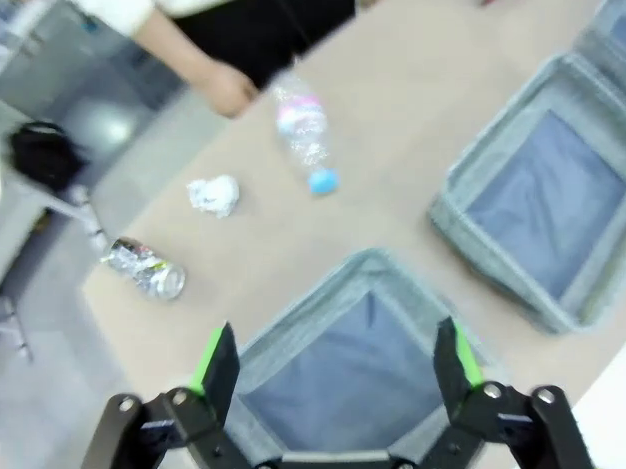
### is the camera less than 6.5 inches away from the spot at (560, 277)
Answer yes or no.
No

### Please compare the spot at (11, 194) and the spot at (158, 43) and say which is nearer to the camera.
spot at (158, 43)

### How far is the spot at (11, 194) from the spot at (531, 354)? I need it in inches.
88

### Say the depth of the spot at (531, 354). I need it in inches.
14

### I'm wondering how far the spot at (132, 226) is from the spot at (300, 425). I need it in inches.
15

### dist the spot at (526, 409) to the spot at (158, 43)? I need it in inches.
23

